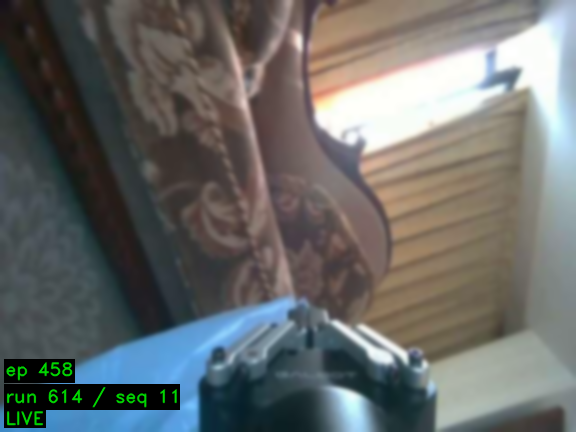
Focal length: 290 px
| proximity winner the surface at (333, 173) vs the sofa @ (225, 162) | sofa @ (225, 162) |
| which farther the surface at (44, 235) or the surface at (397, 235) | surface at (397, 235) |
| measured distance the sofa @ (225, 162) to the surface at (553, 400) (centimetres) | 292 |
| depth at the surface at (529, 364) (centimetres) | 246 |
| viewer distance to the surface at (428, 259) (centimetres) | 268 |
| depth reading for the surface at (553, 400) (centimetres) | 223 |
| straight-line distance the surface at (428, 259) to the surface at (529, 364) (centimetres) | 102 |
